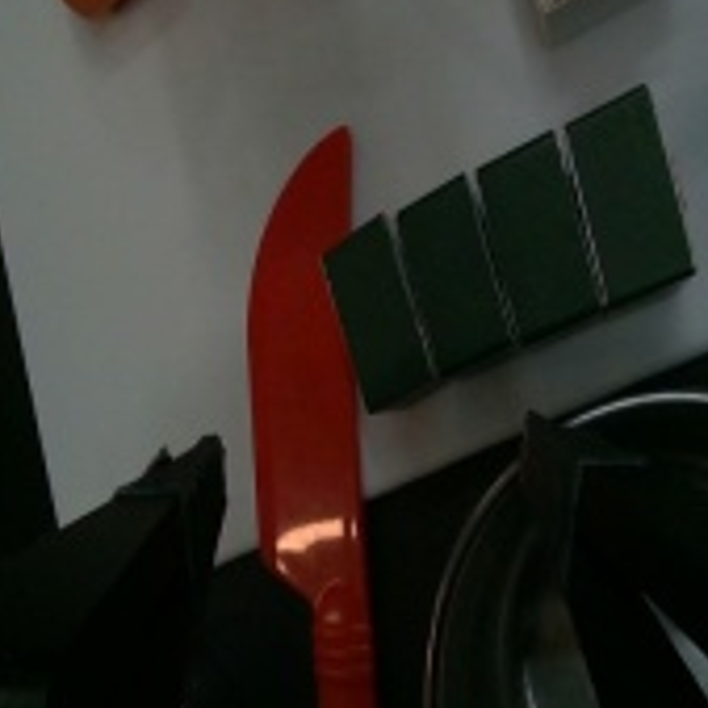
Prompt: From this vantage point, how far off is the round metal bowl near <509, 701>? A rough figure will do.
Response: approximately 0.18 m

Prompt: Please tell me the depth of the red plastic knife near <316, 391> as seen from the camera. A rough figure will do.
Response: approximately 0.21 m

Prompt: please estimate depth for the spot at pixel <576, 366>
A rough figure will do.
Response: approximately 0.19 m

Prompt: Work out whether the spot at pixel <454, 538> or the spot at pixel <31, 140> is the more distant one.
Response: the spot at pixel <31, 140>

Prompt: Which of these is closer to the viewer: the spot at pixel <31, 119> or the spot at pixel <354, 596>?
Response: the spot at pixel <354, 596>

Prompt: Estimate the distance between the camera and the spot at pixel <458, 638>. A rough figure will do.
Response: approximately 0.16 m

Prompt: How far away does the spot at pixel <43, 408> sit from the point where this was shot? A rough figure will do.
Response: approximately 0.26 m

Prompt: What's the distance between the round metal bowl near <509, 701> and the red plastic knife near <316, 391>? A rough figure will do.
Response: approximately 0.09 m

